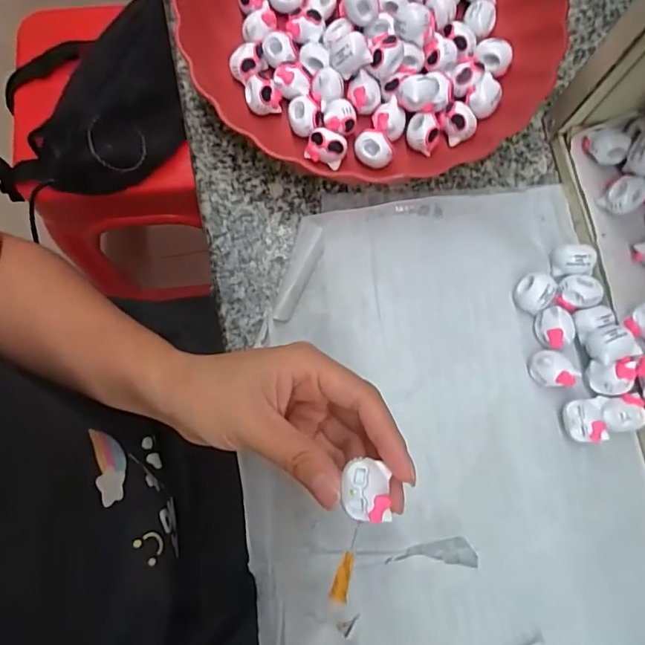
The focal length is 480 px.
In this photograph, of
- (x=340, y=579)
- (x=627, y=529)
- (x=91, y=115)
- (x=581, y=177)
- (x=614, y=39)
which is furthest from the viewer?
(x=91, y=115)

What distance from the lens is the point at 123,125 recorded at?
58.6 cm

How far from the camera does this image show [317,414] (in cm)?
24.2

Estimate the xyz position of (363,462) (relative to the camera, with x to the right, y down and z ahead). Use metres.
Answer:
(0.018, 0.059, 0.206)

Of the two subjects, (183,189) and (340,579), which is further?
(183,189)

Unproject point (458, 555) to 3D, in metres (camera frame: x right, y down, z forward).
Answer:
(0.079, 0.135, 0.281)

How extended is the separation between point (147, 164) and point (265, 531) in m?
0.483

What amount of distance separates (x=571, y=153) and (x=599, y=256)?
0.236ft

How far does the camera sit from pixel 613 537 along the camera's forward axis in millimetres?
282

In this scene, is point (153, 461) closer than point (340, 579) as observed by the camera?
No

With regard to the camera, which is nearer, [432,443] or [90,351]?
[90,351]

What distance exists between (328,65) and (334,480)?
0.872ft

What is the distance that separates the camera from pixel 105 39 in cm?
62.7

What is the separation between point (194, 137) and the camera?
339 mm

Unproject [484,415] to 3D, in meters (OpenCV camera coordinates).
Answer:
(0.099, 0.057, 0.297)

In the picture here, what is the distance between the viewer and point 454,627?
0.272m

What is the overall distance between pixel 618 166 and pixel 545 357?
0.445 ft

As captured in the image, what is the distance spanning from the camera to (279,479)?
0.290m

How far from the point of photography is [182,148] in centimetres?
60.3

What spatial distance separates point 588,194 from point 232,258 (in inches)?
9.30

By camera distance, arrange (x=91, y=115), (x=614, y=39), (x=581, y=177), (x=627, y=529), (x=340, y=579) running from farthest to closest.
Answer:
(x=91, y=115) → (x=581, y=177) → (x=627, y=529) → (x=614, y=39) → (x=340, y=579)

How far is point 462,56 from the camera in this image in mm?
331

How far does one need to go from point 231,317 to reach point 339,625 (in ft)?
0.628
